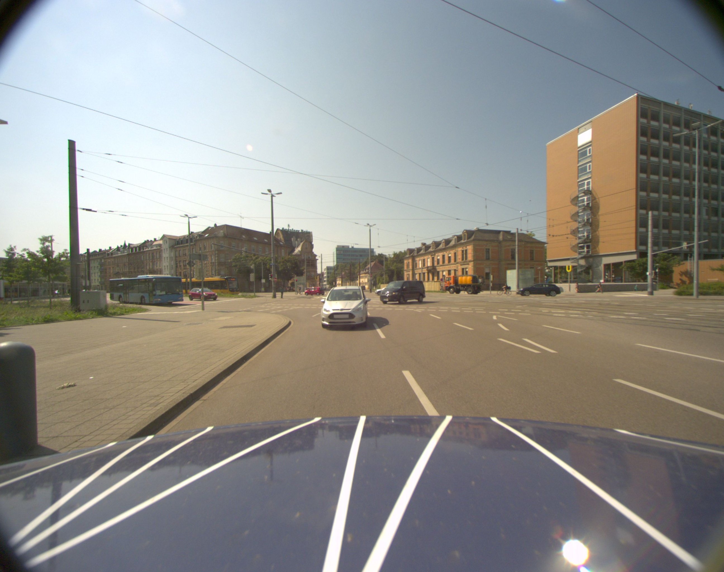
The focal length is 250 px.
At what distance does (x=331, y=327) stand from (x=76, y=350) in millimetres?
7182

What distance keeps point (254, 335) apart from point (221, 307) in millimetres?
16773

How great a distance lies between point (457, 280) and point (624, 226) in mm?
40099

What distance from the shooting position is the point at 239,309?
69.5ft

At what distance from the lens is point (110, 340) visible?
841cm

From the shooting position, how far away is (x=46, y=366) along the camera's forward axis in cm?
586

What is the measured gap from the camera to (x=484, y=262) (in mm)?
55239

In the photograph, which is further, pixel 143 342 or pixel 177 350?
pixel 143 342

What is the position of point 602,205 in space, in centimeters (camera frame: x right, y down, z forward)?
(5208, -1816, 5544)

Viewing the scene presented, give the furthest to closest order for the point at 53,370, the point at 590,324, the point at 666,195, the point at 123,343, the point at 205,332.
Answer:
the point at 666,195, the point at 590,324, the point at 205,332, the point at 123,343, the point at 53,370

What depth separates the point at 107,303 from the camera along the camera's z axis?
604 inches

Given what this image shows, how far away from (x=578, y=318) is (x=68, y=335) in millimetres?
20906

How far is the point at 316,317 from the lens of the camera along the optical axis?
14.1 metres

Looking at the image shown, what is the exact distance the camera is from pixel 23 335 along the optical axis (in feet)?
30.1

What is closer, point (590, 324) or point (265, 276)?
point (590, 324)

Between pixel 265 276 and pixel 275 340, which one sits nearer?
pixel 275 340

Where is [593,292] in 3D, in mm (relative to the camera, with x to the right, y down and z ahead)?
(35858, 523, 39704)

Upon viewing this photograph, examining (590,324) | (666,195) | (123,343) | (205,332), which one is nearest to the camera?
(123,343)

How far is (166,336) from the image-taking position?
906cm

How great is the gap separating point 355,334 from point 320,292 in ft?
113

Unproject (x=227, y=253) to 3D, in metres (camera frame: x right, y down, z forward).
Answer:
(-37.27, -9.73, 69.70)

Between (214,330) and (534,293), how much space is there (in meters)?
34.5

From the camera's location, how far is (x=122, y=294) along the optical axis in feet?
92.7
